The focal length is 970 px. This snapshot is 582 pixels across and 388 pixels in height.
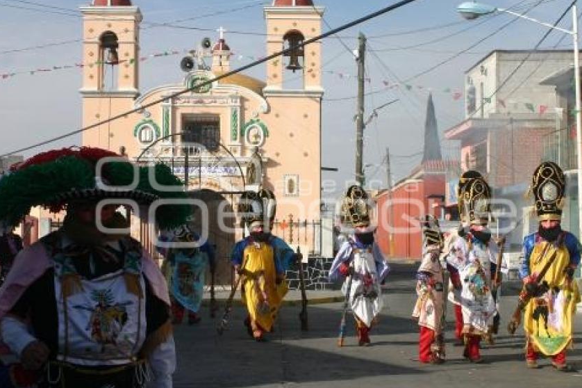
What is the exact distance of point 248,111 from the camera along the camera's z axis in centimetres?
2950

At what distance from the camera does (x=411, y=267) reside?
141ft

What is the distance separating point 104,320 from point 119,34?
25392 millimetres

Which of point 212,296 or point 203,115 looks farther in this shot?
point 203,115

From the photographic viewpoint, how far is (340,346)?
1280 centimetres

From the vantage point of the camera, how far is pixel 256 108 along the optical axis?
29516 millimetres

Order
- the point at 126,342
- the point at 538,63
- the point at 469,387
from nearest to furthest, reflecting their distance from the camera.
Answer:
the point at 126,342 < the point at 469,387 < the point at 538,63

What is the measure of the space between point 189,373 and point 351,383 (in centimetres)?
187

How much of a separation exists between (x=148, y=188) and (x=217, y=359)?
276 inches

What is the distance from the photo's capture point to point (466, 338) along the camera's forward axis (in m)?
11.5

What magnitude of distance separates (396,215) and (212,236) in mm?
36523

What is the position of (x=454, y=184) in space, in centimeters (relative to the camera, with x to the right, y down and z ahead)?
(771, -44, 4581)

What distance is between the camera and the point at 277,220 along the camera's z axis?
1091 inches

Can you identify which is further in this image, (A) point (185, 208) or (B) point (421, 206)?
(B) point (421, 206)

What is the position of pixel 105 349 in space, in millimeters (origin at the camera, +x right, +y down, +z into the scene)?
(-879, 737, 4614)

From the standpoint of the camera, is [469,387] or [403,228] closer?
[469,387]

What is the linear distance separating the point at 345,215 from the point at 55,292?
913cm

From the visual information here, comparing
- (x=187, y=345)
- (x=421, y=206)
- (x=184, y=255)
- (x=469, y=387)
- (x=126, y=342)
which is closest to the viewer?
(x=126, y=342)

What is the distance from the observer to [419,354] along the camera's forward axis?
11780 mm

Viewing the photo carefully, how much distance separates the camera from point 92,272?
4712 millimetres

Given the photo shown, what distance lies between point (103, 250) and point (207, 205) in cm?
2158

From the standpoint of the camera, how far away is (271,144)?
29.2 metres

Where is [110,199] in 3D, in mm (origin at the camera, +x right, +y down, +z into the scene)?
(-901, 26, 4840)
